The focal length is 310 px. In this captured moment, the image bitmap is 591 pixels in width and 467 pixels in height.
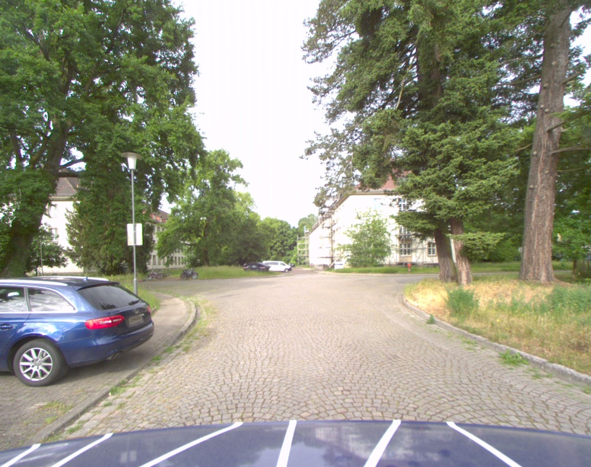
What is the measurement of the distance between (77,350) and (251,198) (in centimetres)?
7821

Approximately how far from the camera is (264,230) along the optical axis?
80203mm

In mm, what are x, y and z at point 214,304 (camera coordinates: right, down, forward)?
(-3449, 3037, 12838)

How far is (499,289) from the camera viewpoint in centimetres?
1114

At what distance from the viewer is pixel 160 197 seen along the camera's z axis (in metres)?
27.5

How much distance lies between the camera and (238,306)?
11988 millimetres

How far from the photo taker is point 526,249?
39.0ft

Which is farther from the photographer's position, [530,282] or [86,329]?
[530,282]

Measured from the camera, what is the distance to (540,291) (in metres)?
10.0

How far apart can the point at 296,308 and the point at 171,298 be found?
764 cm

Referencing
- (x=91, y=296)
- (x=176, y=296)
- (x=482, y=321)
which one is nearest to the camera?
(x=91, y=296)

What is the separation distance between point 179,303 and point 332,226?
162ft

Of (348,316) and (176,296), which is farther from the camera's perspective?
(176,296)

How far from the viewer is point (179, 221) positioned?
5541 cm

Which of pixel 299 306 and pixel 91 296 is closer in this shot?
pixel 91 296

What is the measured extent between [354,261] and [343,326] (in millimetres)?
36511

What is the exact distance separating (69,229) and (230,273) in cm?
2058

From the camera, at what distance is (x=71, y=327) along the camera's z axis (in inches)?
159

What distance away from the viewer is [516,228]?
16373mm

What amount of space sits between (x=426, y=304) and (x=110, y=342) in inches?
368

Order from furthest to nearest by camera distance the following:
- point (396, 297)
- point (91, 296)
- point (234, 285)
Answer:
point (234, 285)
point (396, 297)
point (91, 296)

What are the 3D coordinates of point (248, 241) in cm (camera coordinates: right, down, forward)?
(-1073, 207, 6961)

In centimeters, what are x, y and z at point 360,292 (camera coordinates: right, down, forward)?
(350, 317, 1630)
